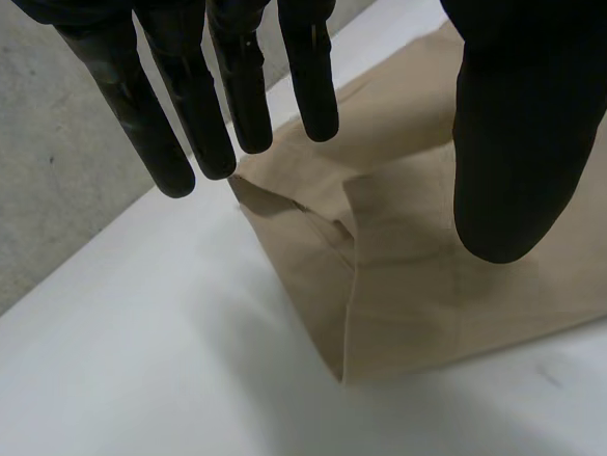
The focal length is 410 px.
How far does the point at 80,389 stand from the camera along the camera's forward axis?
1.010 feet

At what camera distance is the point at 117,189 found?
0.530 m

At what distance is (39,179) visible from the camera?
0.483 metres

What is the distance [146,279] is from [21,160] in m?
0.236

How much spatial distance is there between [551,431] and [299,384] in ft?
0.429

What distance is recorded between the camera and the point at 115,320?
1.166ft

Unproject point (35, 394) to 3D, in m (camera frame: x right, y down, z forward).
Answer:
(-0.216, 0.134, 0.327)

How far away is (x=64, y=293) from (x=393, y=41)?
1.612ft

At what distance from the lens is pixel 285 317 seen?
0.933 feet

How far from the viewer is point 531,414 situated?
189 mm

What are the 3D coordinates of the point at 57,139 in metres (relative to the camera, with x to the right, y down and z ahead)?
(-0.293, -0.105, 0.485)

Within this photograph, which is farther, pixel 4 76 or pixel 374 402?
pixel 4 76

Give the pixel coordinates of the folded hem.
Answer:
[441,280]

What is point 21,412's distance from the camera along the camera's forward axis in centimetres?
31.7

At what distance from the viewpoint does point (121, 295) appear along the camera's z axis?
1.252 ft

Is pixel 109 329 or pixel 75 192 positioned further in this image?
pixel 75 192

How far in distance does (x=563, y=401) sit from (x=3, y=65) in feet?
1.901

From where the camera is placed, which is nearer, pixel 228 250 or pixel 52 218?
pixel 228 250
